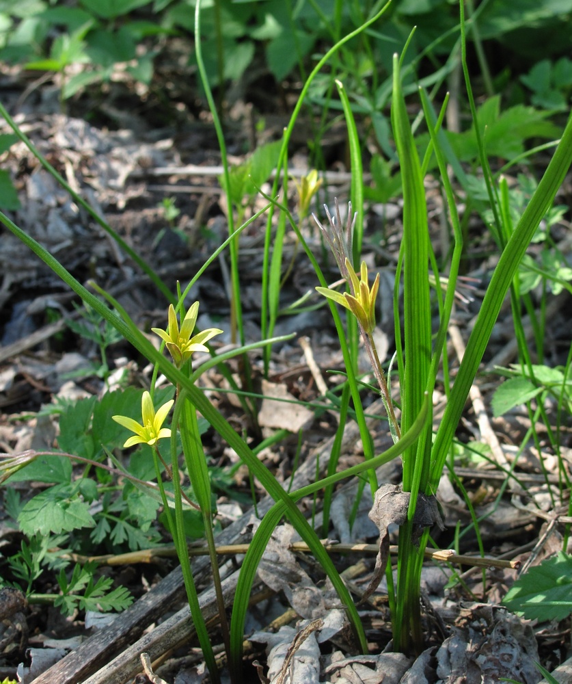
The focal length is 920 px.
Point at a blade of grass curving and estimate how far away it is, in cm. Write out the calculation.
Pixel: (412, 362)
Edge pixels: (396, 55), (416, 650)
Span in the image = √((416 − 396)² + (650 − 55)²) = 595 px
True span ≈ 16.2 cm
Distance from the camera = focal length × true span ÷ span in the image = 920 × 16.2 ÷ 595 = 25.0 cm
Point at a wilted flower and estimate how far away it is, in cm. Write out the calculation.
Pixel: (339, 237)
Edge pixels: (333, 198), (346, 280)
Span in the image = √((346 − 333)² + (280 − 198)²) = 83 px
True span ≈ 2.3 cm
Distance from the camera = focal length × true span ÷ span in the image = 920 × 2.3 ÷ 83 = 25.5 cm
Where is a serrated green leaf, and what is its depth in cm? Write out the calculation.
Pixel: (54, 513)
Edge pixels: (18, 516), (88, 509)
Span in the image = √((88 − 18)² + (516 − 509)²) = 70 px
True span ≈ 2.4 cm
Distance from the camera = focal length × true span ÷ span in the image = 920 × 2.4 ÷ 70 = 31.5 cm
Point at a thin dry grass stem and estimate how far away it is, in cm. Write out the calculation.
Pixel: (294, 546)
Edge pixels: (62, 557), (520, 563)
Span in the image = √((520 − 62)² + (563 − 557)²) = 458 px
True span ≈ 16.1 cm
Distance from the camera = focal length × true span ÷ span in the image = 920 × 16.1 ÷ 458 = 32.3 cm
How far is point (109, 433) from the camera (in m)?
0.330
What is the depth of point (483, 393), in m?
0.438
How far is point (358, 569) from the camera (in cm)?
33.9
